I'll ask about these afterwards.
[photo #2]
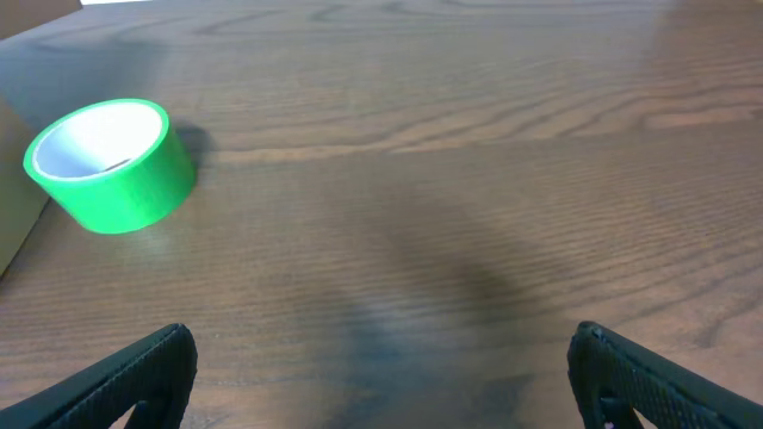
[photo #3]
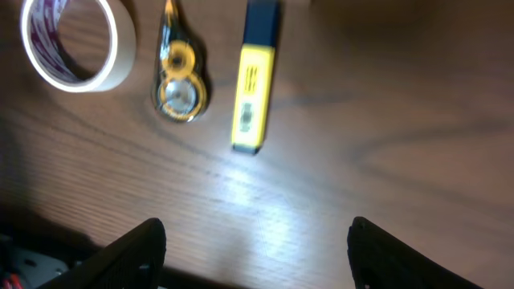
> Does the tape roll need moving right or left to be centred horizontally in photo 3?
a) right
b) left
a) right
